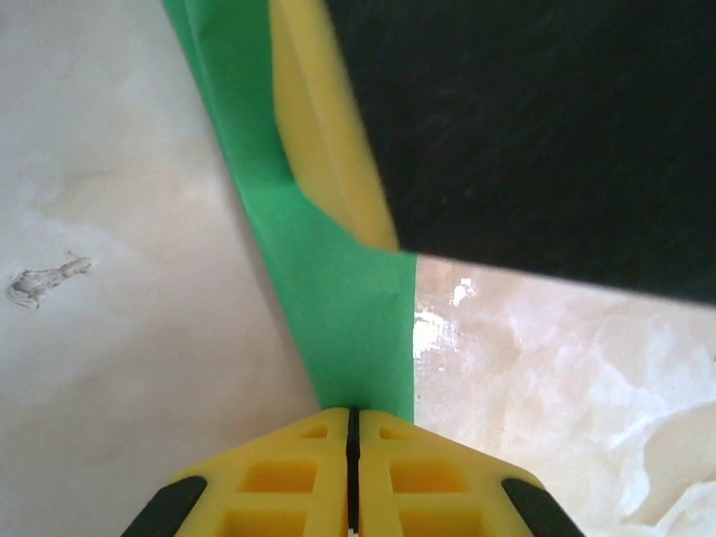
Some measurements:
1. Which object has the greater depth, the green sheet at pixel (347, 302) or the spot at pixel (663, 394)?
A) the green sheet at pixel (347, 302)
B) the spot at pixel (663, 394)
B
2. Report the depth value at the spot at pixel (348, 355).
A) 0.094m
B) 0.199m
A
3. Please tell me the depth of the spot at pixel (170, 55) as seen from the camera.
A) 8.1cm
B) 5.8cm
A
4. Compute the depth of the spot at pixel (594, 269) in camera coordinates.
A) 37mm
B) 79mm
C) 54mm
A
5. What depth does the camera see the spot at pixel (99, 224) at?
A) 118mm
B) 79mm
B
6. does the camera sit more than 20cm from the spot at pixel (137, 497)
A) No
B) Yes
A
